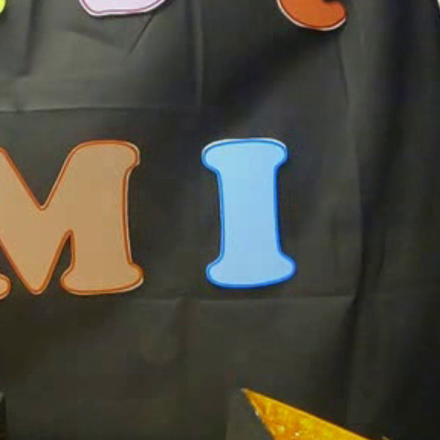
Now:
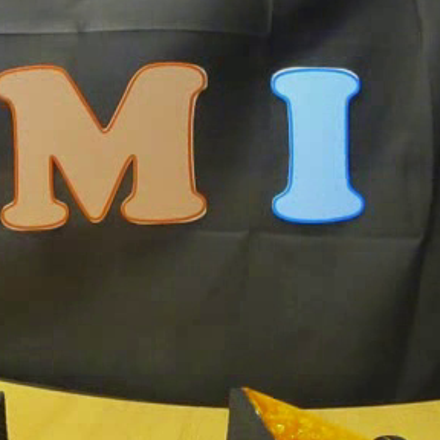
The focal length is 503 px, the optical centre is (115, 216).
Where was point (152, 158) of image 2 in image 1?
[88, 232]
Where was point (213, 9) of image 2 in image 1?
[145, 86]
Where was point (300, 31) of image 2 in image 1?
[230, 101]
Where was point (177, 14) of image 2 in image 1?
[111, 92]
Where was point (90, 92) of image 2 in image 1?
[28, 170]
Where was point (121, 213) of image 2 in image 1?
[61, 284]
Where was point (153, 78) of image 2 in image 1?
[88, 156]
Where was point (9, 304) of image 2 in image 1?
out of view
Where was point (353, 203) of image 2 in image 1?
[285, 267]
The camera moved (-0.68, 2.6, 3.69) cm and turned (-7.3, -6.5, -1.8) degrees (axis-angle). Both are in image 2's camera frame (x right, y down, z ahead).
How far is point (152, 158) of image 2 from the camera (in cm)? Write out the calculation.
Match in image 1: (88, 232)
Lens distortion: too large to triangulate
Depth by eye ~ 75.4 cm
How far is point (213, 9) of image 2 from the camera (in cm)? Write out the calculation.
Match in image 1: (145, 86)
Lens distortion: too large to triangulate
Depth by eye ~ 74.1 cm
